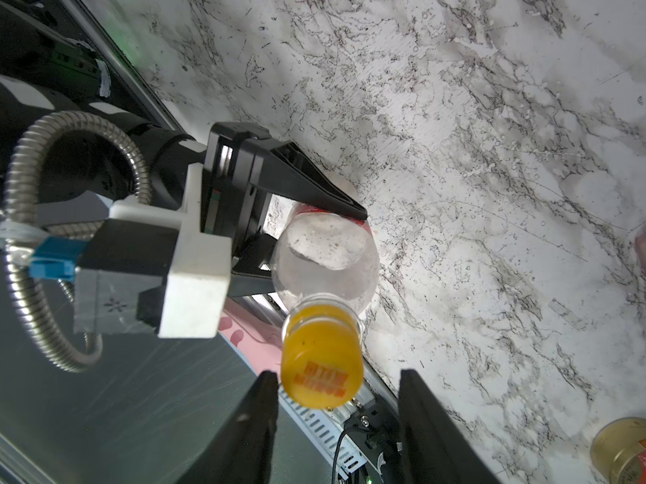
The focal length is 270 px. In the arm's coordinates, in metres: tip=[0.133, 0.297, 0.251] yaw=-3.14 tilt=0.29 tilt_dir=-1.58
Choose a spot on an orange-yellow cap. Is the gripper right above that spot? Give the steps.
Orange-yellow cap: pixel (321, 347)
Where the gripper would land: (343, 389)
Offset right in the image ~ -0.008 m
Offset up in the image ~ 0.019 m
Image right, in the arm's axes = (cos(yaw), sin(yaw)) = (cos(-3.14), sin(-3.14)) = (-1.000, -0.002)
Image up, in the arm's axes = (-sin(yaw), cos(yaw)) = (0.002, -1.000)
Move = offset right * image right + offset up * image up = -0.008 * (-1.000, -0.002) + 0.019 * (0.002, -1.000) = (0.008, -0.019) m
Target = tip + move = (0.133, 0.297) + (0.008, -0.019) = (0.141, 0.278) m
Length of the move = sqrt(0.008**2 + (-0.019)**2) = 0.021 m
Lined up (within 0.02 m)? 0.021 >= 0.02, so no
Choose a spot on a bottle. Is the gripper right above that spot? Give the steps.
Bottle: pixel (324, 377)
Where the gripper would land: (343, 389)
Offset right in the image ~ -0.007 m
Offset up in the image ~ 0.009 m
Image right, in the arm's axes = (cos(yaw), sin(yaw)) = (cos(-3.14), sin(-3.14)) = (-1.000, -0.002)
Image up, in the arm's axes = (-sin(yaw), cos(yaw)) = (0.002, -1.000)
Move = offset right * image right + offset up * image up = -0.007 * (-1.000, -0.002) + 0.009 * (0.002, -1.000) = (0.007, -0.009) m
Target = tip + move = (0.133, 0.297) + (0.007, -0.009) = (0.140, 0.288) m
Length of the move = sqrt(0.007**2 + (-0.009)**2) = 0.011 m
Lined up (within 0.02 m)? 0.011 < 0.02, so yes
